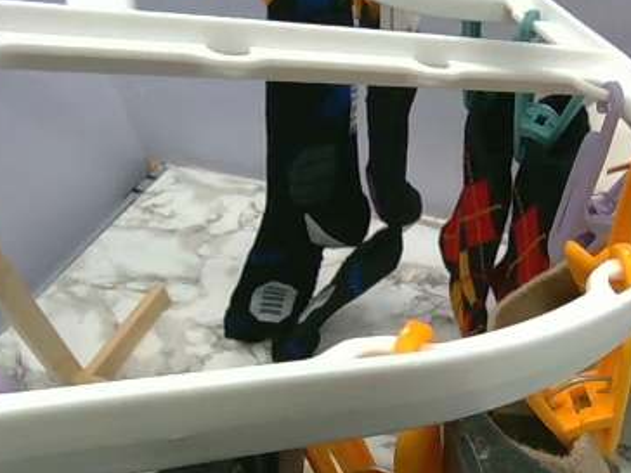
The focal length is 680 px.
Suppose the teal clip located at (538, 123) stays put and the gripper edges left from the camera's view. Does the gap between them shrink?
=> no
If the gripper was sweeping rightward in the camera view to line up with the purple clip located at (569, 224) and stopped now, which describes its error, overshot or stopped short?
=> stopped short
